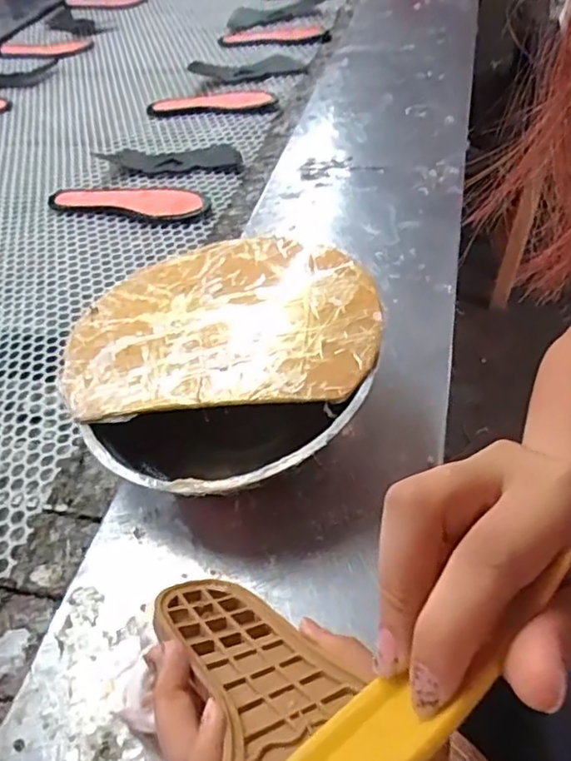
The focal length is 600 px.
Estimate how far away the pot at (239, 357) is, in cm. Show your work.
Edge pixels: (61, 363), (377, 361)
Real size ≈ 24.8 cm
Size in the image = √((377 - 61)² + (363 - 361)²) = 316 px
Distance from the camera = focal length · real size / size in the image = 600 · 24.8 / 316 = 47.1 cm
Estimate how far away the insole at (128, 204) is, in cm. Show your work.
Edge pixels: (49, 204), (209, 204)
Real size ≈ 21.1 cm
Size in the image = 209 - 49 = 160 px
Distance from the camera = focal length · real size / size in the image = 600 · 21.1 / 160 = 79.1 cm
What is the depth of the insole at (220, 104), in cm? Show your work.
Edge pixels: (148, 105), (277, 100)
Real size ≈ 21.2 cm
Size in the image = √((277 - 148)² + (105 - 100)²) = 129 px
Distance from the camera = focal length · real size / size in the image = 600 · 21.2 / 129 = 98.6 cm
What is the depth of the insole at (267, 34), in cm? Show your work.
Edge pixels: (220, 37), (330, 33)
Real size ≈ 21.7 cm
Size in the image = √((330 - 220)² + (37 - 33)²) = 110 px
Distance from the camera = focal length · real size / size in the image = 600 · 21.7 / 110 = 118.4 cm
